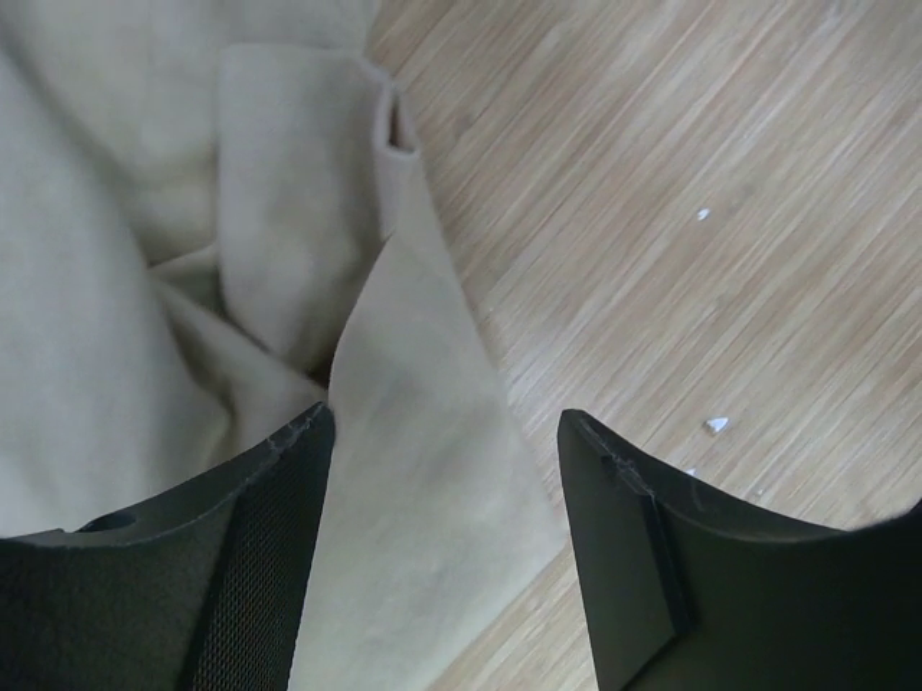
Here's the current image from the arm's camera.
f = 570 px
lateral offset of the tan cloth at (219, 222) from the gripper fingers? left by 7.0cm
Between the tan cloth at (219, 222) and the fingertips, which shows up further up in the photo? the tan cloth at (219, 222)
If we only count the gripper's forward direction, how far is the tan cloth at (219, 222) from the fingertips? about 5.8cm
